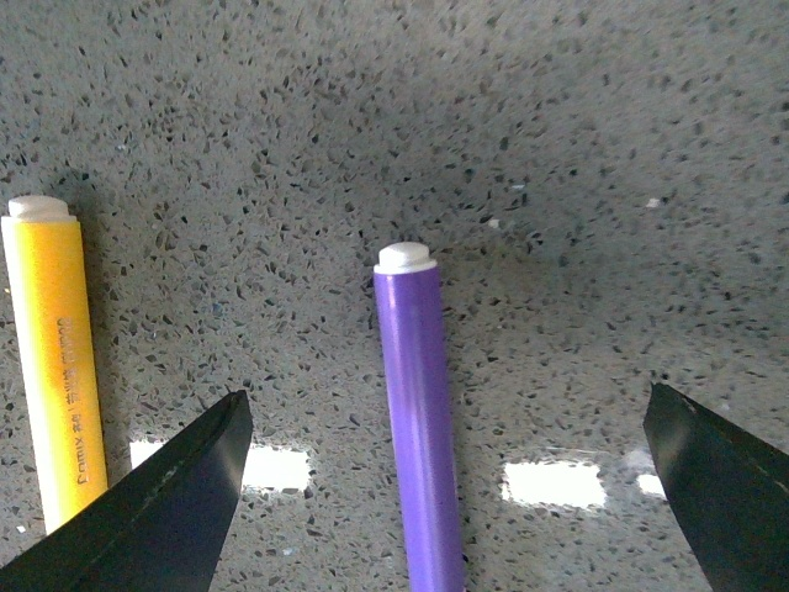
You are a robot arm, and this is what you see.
Query: The purple pen at column 407, row 271 is where the yellow pen at column 42, row 237 has to end up. Which way does it move, left or right?
Result: right
Query: what vertical direction in the picture gets the gripper away from the yellow pen at column 42, row 237, down or up?
Result: down
Query: Would the fingertips stop short of the yellow pen at column 42, row 237 with the gripper advancing 7.3 centimeters? Write 1 for yes and 0 for no.
Result: 0
